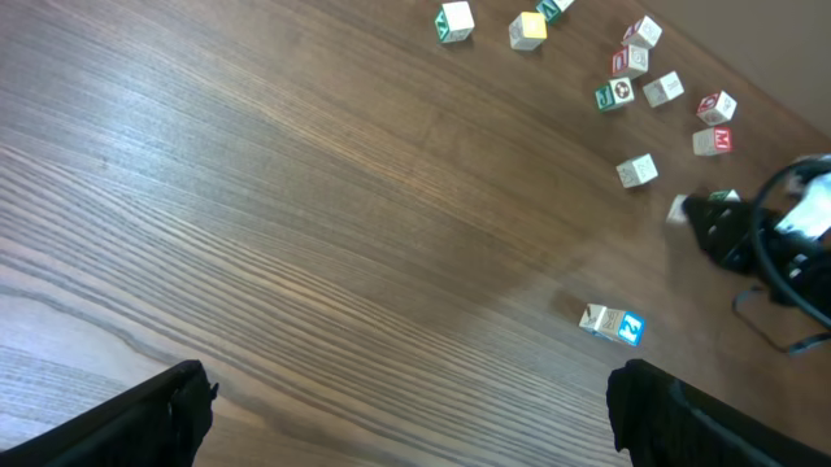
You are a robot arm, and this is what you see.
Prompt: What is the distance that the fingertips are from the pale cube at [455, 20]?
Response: 449 mm

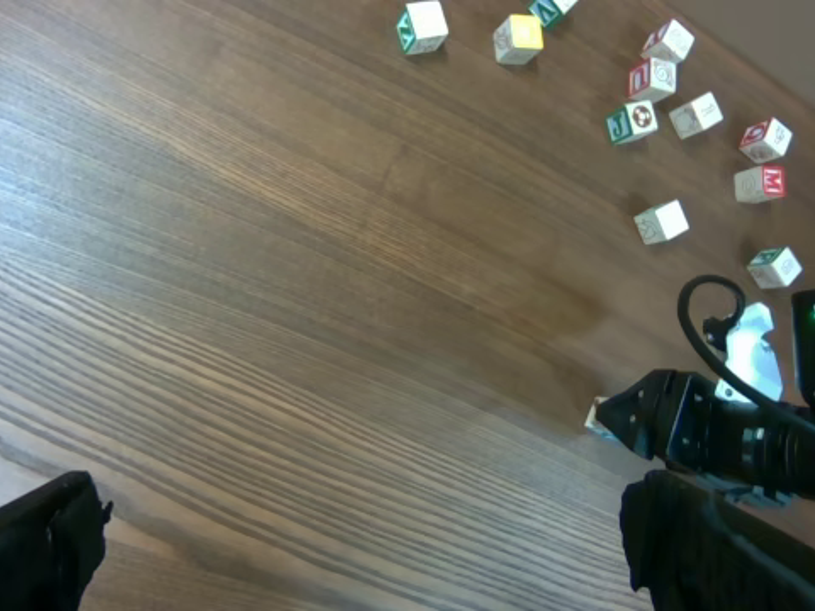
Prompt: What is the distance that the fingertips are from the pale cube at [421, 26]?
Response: 448 mm

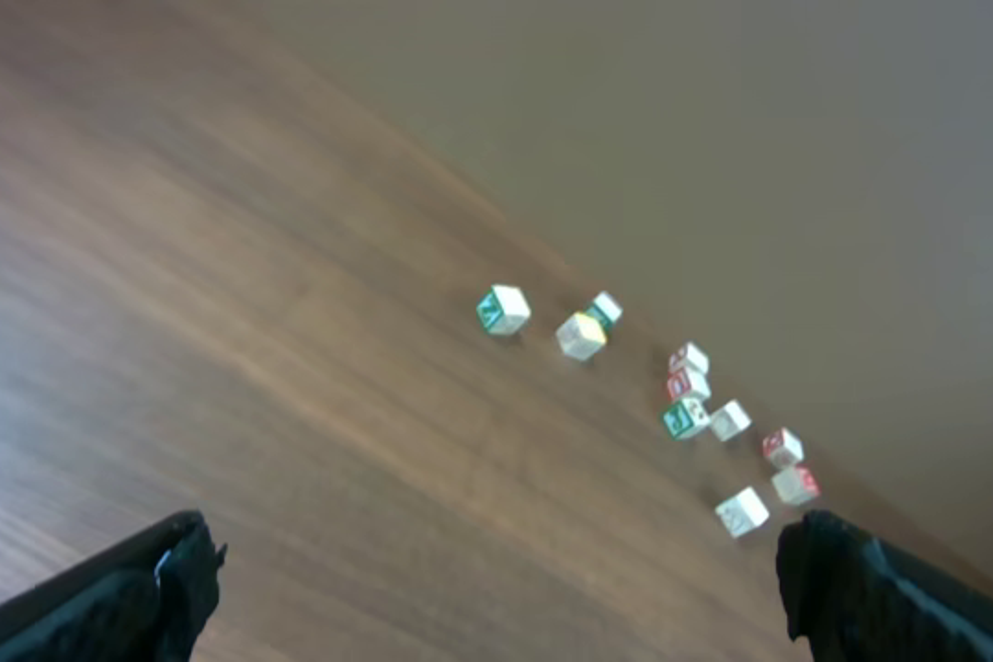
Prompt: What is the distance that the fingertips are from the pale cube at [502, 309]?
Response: 401 mm

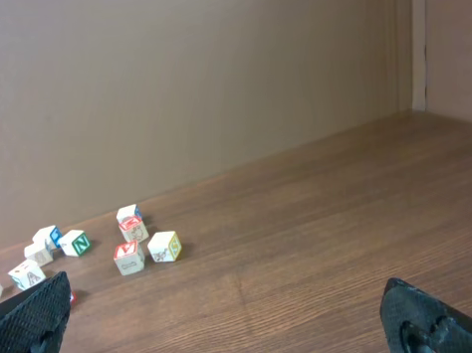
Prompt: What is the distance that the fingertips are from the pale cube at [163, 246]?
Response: 344 mm

